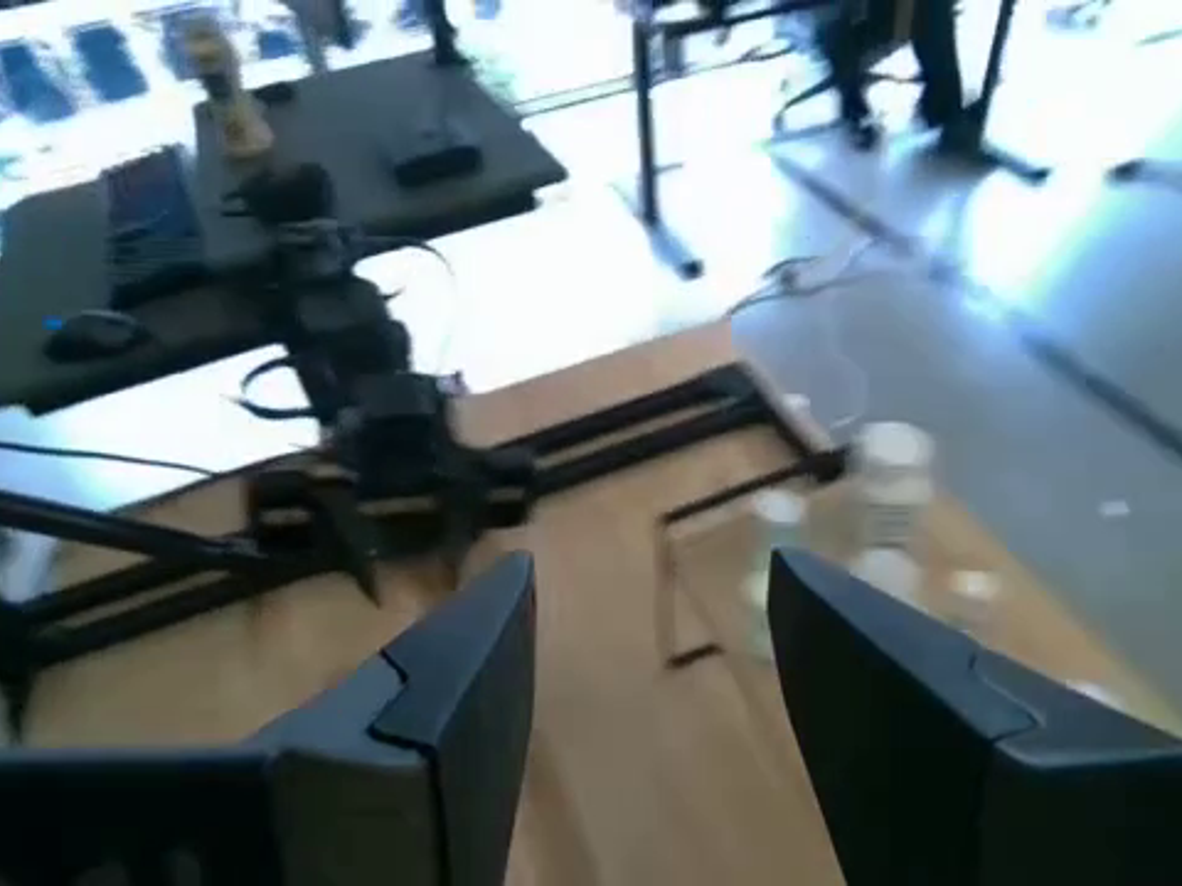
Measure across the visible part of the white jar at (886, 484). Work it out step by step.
Physical span ≈ 4.3 cm
Opposite edges: (858, 484), (932, 484)
Span in the image = 932 − 858 = 74 px
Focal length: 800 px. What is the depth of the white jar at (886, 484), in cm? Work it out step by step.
Depth = focal length × physical span / span in the image = 800 × 4.3 / 74 = 46.5 cm
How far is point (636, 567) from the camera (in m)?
0.72
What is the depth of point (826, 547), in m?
0.53
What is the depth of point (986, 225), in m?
2.70
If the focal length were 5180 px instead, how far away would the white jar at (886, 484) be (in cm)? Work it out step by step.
Depth = focal length × physical span / span in the image = 5180 × 4.3 / 74 = 301.0 cm
